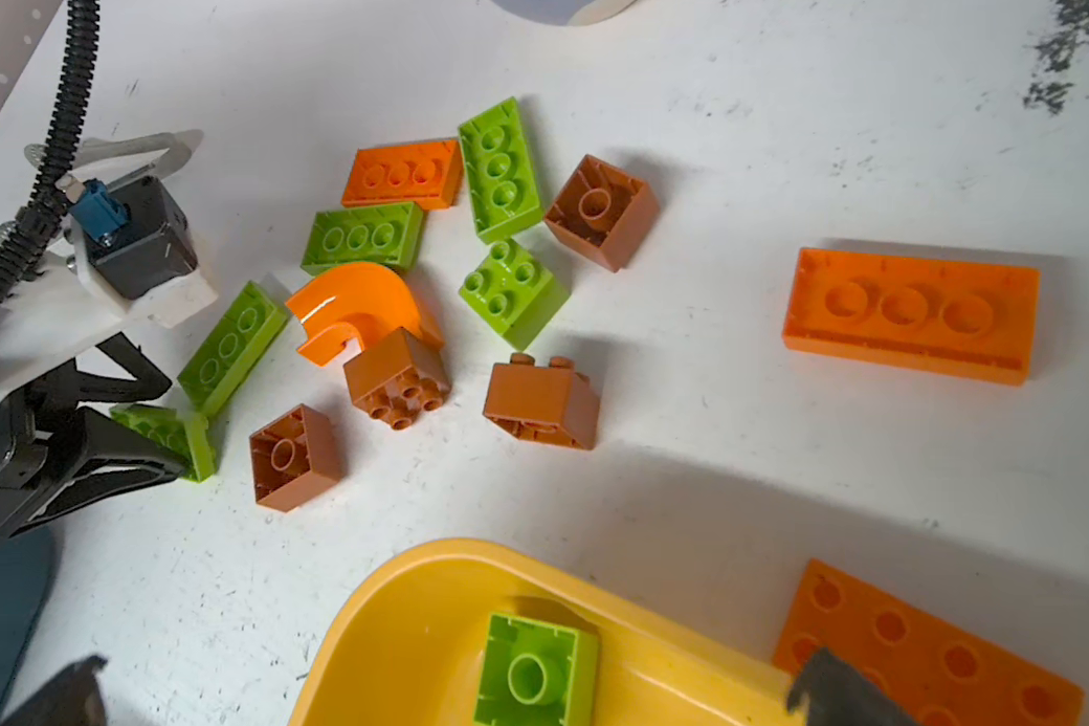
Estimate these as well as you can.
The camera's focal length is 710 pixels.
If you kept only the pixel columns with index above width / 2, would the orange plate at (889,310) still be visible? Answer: Yes.
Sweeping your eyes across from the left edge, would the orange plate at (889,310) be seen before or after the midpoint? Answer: After.
